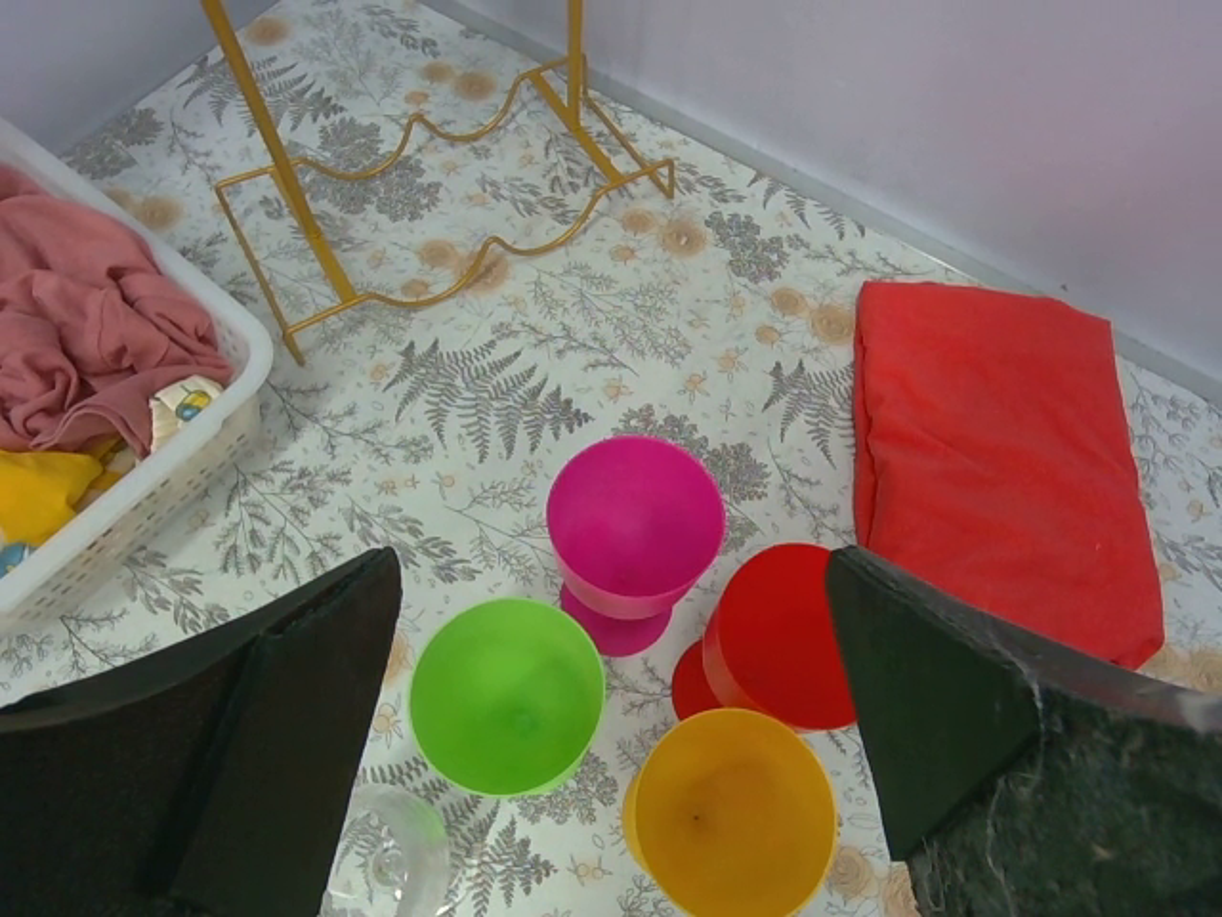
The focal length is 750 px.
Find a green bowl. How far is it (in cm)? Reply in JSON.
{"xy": [506, 696], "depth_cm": 37.7}
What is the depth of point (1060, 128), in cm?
53.9
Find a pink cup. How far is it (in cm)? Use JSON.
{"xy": [634, 505], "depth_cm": 41.5}
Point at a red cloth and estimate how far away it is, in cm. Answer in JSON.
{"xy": [995, 488], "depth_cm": 51.3}
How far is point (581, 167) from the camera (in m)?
0.667
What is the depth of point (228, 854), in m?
0.084
